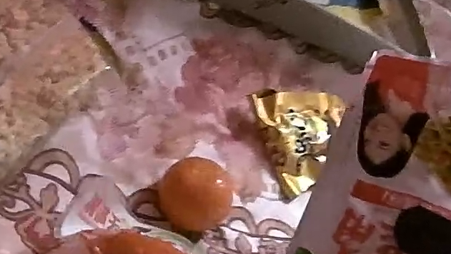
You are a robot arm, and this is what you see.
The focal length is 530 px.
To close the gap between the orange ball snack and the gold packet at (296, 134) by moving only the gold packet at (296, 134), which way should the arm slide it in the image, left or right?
left

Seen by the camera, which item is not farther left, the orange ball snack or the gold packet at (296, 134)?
the gold packet

